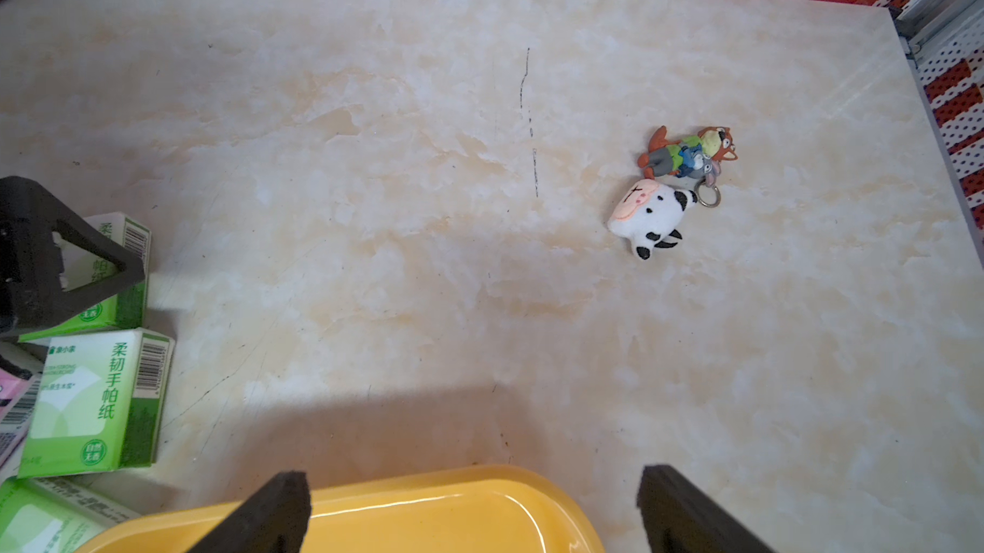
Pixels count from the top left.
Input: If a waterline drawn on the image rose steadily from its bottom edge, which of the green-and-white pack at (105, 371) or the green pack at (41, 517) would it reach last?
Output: the green-and-white pack
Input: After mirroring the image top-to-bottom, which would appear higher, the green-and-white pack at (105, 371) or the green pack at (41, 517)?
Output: the green pack
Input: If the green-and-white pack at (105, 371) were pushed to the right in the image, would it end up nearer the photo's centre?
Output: yes
